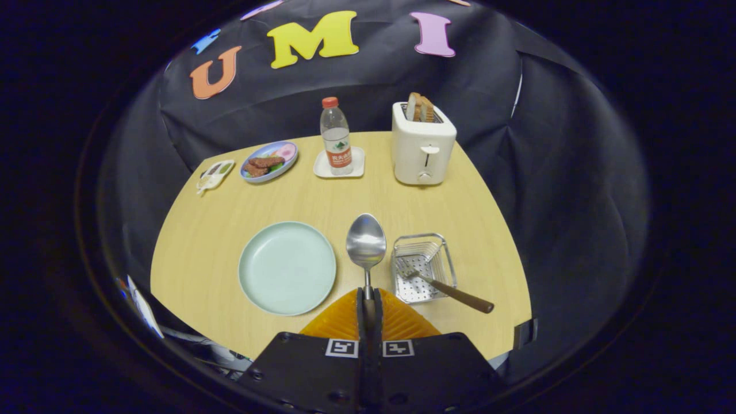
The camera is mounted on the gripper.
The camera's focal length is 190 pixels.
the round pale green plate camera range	12.0 inches
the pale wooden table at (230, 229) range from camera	14.4 inches
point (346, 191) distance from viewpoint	17.2 inches
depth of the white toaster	12.9 inches
